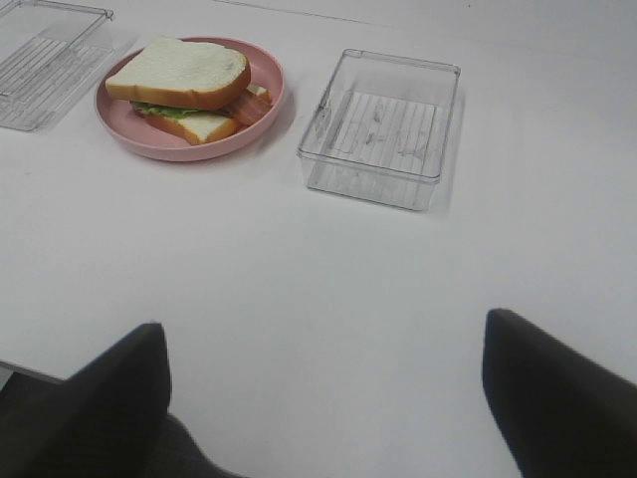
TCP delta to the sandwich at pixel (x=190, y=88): 12cm left; 2cm up; 42cm forward
